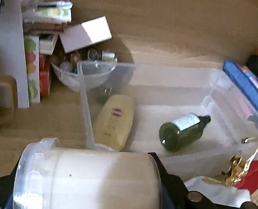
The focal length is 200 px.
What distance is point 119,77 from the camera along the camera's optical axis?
297mm

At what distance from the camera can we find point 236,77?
42.1cm

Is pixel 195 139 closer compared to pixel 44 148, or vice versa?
pixel 44 148

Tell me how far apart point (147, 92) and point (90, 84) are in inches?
3.77

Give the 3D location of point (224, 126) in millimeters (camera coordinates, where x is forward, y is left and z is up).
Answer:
(336, -174, -37)

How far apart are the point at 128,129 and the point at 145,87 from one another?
3.55 inches

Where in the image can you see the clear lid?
[28,197]

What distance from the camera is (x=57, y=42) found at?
28.6 cm

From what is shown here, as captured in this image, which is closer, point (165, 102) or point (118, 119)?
point (118, 119)

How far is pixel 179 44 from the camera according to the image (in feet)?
1.339

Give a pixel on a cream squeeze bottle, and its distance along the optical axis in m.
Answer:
[116, 119], 0.260 m

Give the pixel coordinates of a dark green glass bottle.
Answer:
[179,127]

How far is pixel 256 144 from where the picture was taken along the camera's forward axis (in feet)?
0.720

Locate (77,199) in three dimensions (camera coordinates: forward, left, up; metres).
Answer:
(0.070, 0.018, -0.037)

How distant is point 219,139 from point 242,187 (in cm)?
11.2

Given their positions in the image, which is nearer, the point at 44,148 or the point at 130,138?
the point at 44,148

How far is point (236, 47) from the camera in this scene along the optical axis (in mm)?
444

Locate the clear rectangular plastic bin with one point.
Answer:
(239,106)

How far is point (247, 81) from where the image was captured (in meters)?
0.395

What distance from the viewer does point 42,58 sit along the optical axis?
0.246 meters

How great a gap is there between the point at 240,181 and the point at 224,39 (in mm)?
328
